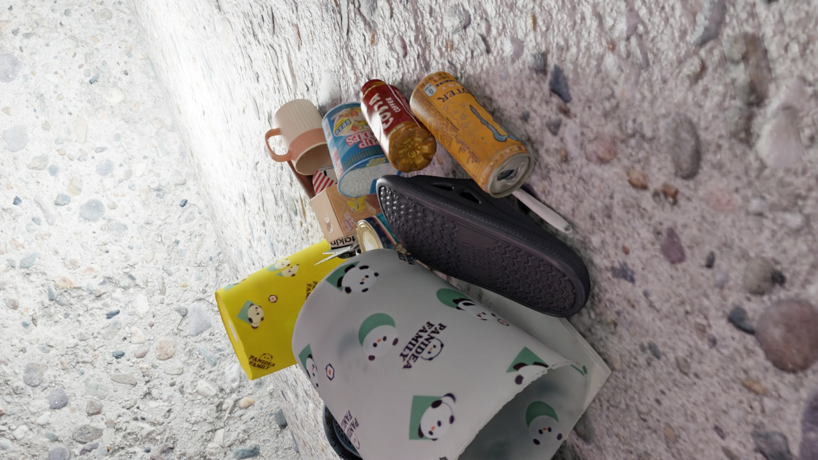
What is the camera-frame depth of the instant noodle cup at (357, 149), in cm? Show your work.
Edge pixels: (327, 112), (375, 193)
True size parallel to the image plane ≈ 13.3 cm
Size in the image = √((375 − 327)² + (193 − 112)²) = 94 px
Focal length ≈ 590 px
Depth = focal length × true size ÷ size in the image = 590 × 13.3 ÷ 94 = 83.5 cm
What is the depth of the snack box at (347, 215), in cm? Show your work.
Edge pixels: (319, 225), (378, 199)
True size parallel to the image plane ≈ 10.0 cm
Size in the image = √((378 − 319)² + (225 − 199)²) = 64 px
Depth = focal length × true size ÷ size in the image = 590 × 10.0 ÷ 64 = 92.2 cm
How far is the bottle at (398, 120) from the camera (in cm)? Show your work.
Edge pixels: (363, 84), (425, 167)
True size parallel to the image plane ≈ 12.6 cm
Size in the image = √((425 − 363)² + (167 − 84)²) = 104 px
Depth = focal length × true size ÷ size in the image = 590 × 12.6 ÷ 104 = 71.5 cm
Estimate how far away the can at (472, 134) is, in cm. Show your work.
Edge pixels: (419, 82), (521, 186)
True size parallel to the image plane ≈ 15.0 cm
Size in the image = √((521 − 419)² + (186 − 82)²) = 146 px
Depth = focal length × true size ÷ size in the image = 590 × 15.0 ÷ 146 = 60.6 cm
